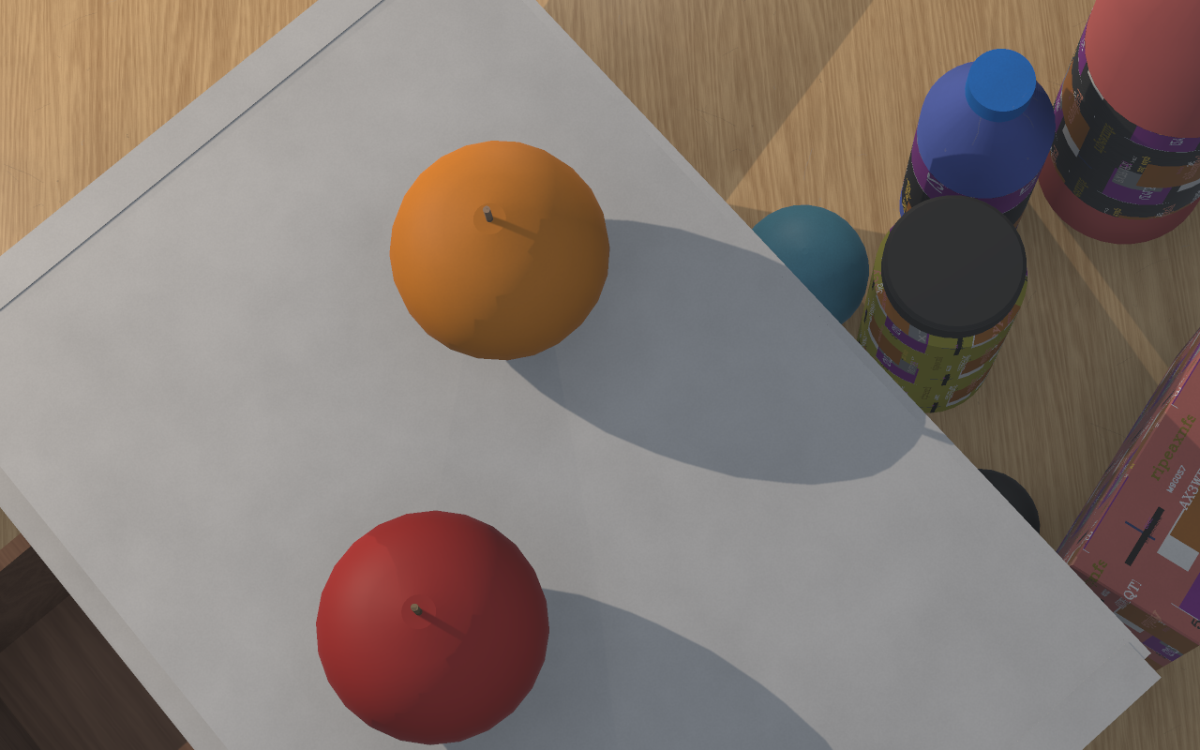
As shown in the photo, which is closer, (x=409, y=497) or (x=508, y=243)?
(x=508, y=243)

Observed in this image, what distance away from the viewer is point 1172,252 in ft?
3.64

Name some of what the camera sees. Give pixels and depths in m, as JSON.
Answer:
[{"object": "jar", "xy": [943, 298], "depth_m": 0.953}]

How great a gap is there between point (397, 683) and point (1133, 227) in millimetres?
534

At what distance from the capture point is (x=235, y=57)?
116.6cm

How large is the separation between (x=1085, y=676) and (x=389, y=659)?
0.820ft

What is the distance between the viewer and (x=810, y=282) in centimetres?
105.1

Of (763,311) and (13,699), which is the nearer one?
(763,311)

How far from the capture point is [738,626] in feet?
2.55

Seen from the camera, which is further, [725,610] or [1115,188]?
[1115,188]

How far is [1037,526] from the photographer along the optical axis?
1039 mm

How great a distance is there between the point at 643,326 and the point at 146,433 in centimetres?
19.1

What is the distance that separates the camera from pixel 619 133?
0.83 meters

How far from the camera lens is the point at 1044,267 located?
43.78 inches

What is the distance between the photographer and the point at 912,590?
0.78 m

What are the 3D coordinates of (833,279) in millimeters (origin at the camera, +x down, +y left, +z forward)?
(-47, -115, 1053)

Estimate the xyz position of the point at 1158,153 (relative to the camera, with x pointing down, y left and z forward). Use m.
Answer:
(-0.102, -0.256, 0.985)

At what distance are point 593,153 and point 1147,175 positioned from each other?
1.054ft
